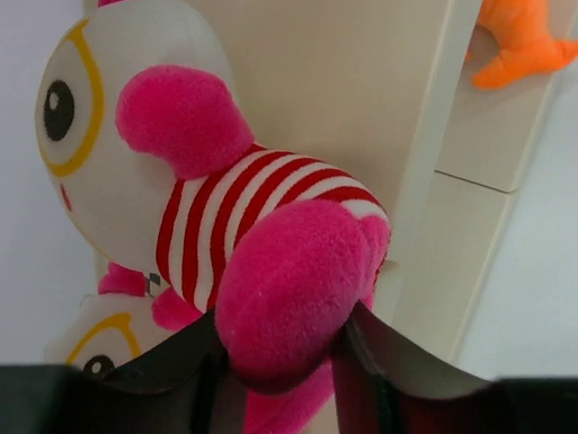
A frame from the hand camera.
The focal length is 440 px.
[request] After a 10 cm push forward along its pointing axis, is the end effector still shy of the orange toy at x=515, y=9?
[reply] yes
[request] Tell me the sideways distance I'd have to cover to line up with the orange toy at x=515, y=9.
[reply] 14.3 cm to the right
